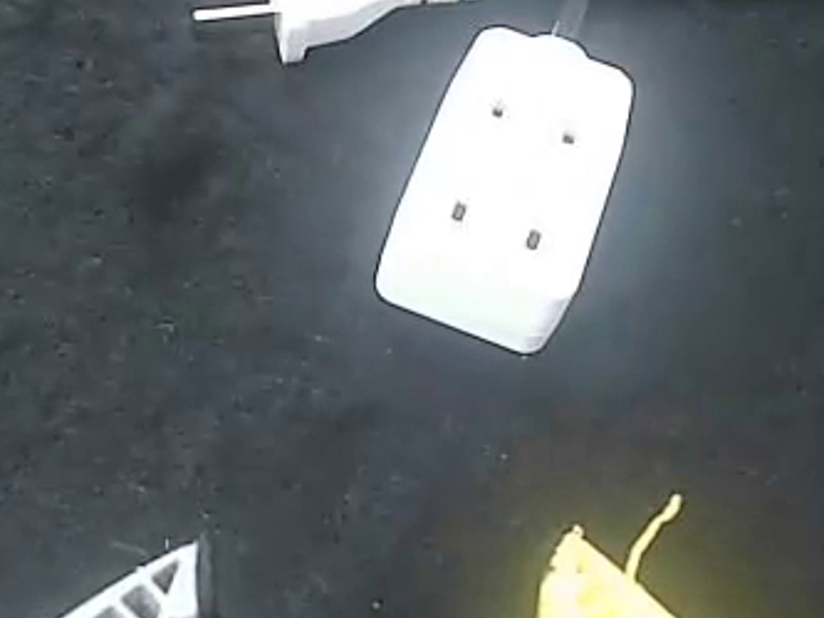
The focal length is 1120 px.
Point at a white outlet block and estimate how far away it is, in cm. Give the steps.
Position in the image: (503, 206)
Edge pixels: (456, 326), (569, 44)
Span in pixels = sqrt((569 - 456)^2 + (326 - 44)^2) = 304 px
Real span: about 5.0 cm
Distance from the camera = focal length * real span / span in pixels = 1120 * 5.0 / 304 = 18.4 cm
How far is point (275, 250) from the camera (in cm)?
18.9
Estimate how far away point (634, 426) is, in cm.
18.5
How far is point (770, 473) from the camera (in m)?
0.185
